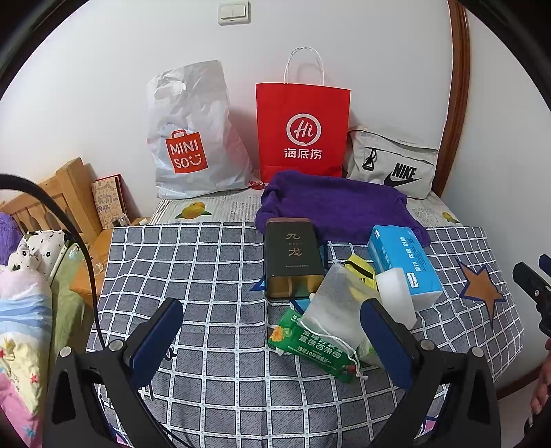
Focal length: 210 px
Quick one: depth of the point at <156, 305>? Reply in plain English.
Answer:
In camera coordinates, the point at <156, 305> has a depth of 0.290 m.
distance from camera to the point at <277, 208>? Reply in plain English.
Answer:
From the viewpoint of this photo, the point at <277, 208> is 0.428 m away.
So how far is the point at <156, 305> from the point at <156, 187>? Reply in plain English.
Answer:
The real-world distance between the point at <156, 305> and the point at <156, 187> is approximately 0.351 m.
